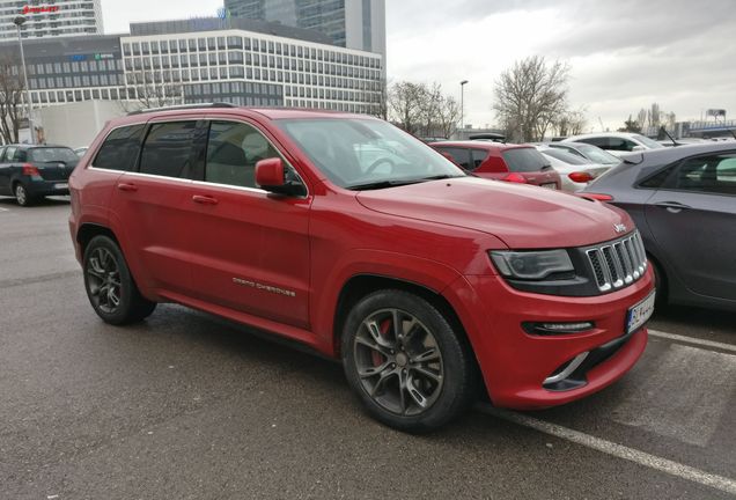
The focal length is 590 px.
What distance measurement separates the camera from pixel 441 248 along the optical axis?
2.90 meters

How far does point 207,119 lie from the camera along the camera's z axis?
4.27 metres

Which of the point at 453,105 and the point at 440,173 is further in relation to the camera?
the point at 453,105

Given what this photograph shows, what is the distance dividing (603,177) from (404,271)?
332 cm

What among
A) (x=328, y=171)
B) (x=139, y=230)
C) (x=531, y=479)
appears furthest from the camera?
(x=139, y=230)

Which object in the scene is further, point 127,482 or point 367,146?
point 367,146

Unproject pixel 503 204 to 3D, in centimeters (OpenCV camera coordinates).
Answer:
(73, -25, 318)

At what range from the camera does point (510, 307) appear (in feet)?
9.04

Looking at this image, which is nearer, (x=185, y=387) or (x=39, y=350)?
(x=185, y=387)

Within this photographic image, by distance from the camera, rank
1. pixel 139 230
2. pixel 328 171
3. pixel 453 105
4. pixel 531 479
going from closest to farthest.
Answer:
pixel 531 479, pixel 328 171, pixel 139 230, pixel 453 105

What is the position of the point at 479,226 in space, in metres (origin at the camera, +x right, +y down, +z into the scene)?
(0.55, -0.12, 2.90)

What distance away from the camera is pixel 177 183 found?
169 inches

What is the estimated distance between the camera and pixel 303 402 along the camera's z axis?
363 cm

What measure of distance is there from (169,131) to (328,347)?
2.25m

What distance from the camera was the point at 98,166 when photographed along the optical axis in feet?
16.9

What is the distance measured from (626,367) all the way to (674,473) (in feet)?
1.88

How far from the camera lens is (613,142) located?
64.7 feet

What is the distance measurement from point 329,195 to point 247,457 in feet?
4.88

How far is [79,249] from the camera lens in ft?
17.6

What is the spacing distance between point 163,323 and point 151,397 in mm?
1658

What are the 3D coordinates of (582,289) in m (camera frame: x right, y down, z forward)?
(1.04, 0.19, 2.85)

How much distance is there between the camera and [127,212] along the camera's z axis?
466cm

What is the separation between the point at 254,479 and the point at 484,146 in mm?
7400
